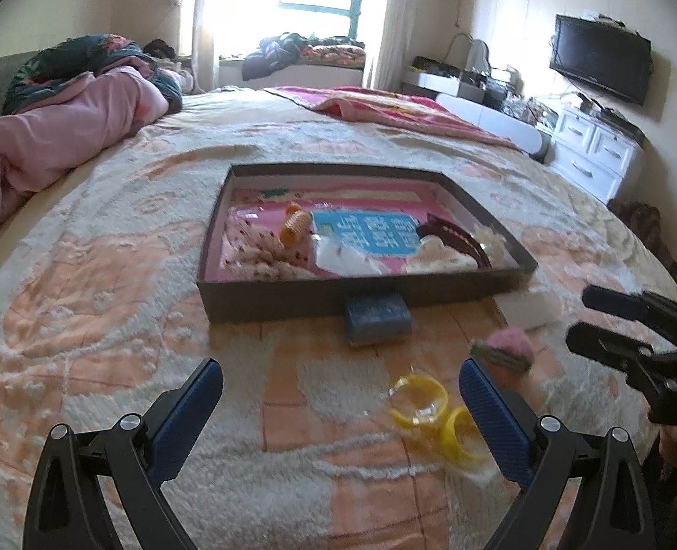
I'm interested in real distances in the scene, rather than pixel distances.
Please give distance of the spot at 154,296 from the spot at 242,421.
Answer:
Roughly 13.7 centimetres.
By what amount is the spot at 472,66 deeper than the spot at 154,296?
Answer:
Roughly 193.1 centimetres.
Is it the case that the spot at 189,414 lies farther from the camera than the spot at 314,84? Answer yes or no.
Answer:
No.
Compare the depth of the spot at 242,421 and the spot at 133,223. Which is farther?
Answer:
The spot at 133,223.
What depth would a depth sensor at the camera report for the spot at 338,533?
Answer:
Roughly 9.8 centimetres.
